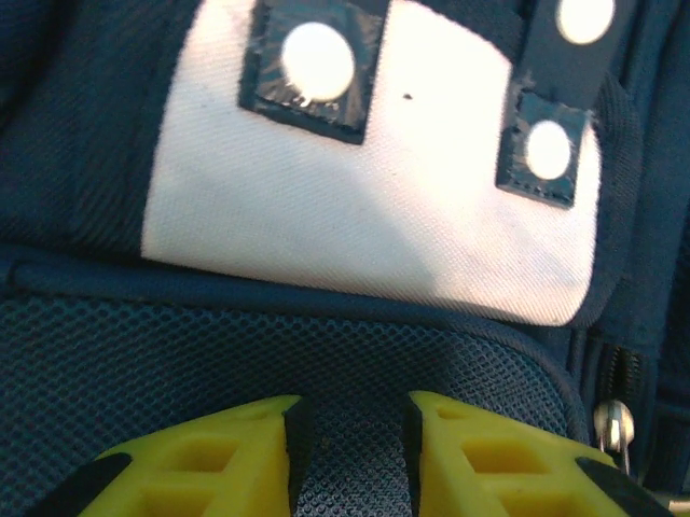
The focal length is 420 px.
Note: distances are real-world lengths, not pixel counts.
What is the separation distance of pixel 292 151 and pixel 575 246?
0.242 ft

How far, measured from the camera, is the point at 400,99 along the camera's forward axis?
3.32 inches

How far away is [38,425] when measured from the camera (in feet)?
0.239

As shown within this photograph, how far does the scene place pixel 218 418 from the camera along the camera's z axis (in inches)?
2.91

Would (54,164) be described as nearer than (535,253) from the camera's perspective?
Yes

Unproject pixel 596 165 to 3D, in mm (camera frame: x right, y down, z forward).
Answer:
(64, -24, 106)

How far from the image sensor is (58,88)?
0.239 ft

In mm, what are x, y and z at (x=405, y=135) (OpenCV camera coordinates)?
(12, -25, 84)

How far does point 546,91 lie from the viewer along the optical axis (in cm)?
9.7

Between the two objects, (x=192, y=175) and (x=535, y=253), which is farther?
(x=535, y=253)

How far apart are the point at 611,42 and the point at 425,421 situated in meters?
0.100

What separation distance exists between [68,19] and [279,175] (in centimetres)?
4.4

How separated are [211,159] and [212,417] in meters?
0.046

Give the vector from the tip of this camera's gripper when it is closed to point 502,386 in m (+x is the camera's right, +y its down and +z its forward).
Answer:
(0.035, -0.005, 0.002)

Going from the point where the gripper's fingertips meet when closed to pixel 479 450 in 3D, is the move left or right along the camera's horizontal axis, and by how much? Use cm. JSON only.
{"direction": "right", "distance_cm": 2.1}

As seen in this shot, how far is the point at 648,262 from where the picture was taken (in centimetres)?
11.7

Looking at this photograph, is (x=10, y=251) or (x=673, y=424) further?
(x=673, y=424)

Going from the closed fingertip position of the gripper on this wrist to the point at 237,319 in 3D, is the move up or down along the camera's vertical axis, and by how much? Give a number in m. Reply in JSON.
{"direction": "up", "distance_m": 0.023}

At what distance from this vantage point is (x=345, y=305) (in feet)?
0.280

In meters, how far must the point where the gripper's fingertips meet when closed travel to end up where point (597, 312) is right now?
0.070

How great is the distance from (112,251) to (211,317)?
0.021 meters

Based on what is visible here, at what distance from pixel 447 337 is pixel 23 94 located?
0.092 meters

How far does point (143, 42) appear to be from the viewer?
0.235ft

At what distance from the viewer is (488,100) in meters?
0.093

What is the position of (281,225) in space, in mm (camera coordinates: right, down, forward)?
(-12, -6, 78)
